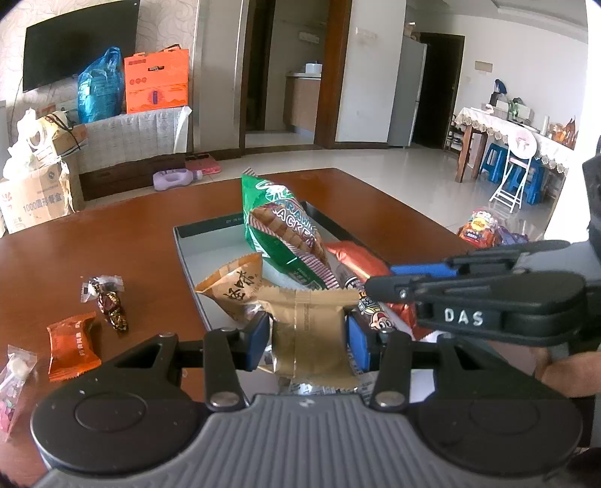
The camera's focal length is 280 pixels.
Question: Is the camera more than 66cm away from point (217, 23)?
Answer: Yes

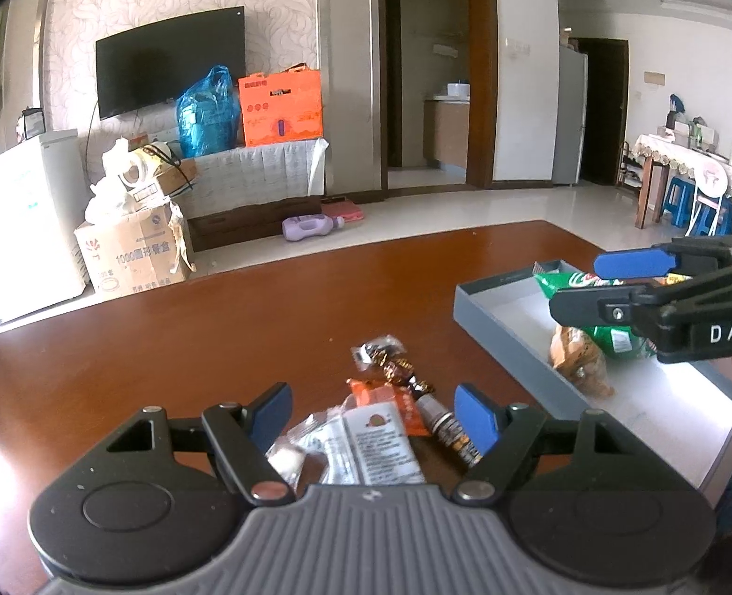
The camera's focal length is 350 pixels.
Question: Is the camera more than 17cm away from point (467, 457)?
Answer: Yes

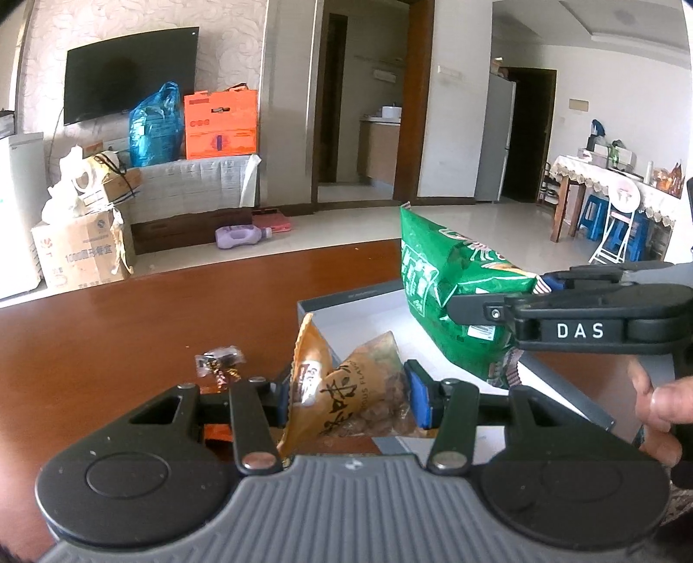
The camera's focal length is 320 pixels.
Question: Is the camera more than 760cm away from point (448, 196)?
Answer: No

